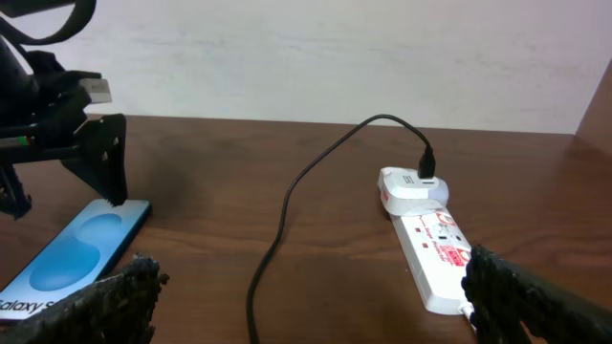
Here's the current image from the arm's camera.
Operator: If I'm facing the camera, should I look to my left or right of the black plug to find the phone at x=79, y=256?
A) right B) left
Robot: A
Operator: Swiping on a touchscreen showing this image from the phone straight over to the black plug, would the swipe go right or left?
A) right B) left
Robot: A
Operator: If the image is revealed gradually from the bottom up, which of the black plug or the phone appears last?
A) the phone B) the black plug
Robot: B
